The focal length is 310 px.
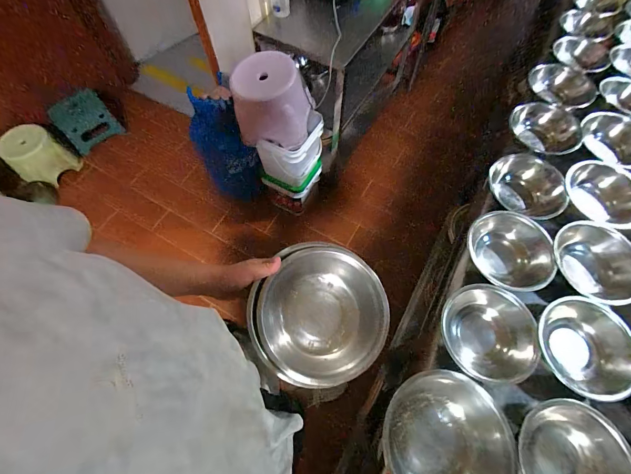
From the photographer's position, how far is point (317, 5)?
1.282 m

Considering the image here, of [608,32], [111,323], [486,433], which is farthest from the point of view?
[608,32]

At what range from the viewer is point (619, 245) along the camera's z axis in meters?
0.703

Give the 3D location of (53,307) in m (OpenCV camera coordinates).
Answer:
(-0.174, 0.047, 0.205)

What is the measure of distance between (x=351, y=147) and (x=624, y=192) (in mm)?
1095

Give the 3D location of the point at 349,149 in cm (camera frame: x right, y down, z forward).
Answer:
(18.2, -46.1, 163.2)

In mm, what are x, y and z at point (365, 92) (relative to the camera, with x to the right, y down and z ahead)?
(241, -689, 1478)

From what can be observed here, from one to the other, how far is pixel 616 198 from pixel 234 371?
3.307ft

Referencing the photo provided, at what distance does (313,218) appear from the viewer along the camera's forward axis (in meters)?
1.758

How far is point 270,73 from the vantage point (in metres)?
1.118

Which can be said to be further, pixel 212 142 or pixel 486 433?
pixel 212 142

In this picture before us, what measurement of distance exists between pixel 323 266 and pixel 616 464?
1.951 ft

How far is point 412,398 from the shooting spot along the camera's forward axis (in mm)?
611

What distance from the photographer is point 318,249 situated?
0.589 m

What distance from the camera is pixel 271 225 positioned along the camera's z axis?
1773 millimetres

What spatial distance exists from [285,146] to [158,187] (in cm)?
75.9

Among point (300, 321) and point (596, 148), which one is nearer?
point (300, 321)

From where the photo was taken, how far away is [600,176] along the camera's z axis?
2.664 ft

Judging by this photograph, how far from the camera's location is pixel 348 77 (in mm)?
1444

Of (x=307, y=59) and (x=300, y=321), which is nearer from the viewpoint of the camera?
(x=300, y=321)

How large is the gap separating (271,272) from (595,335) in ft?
2.267

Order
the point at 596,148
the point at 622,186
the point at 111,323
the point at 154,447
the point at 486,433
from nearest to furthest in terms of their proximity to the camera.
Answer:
the point at 154,447 → the point at 111,323 → the point at 486,433 → the point at 622,186 → the point at 596,148

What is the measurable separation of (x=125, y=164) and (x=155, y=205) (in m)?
0.231
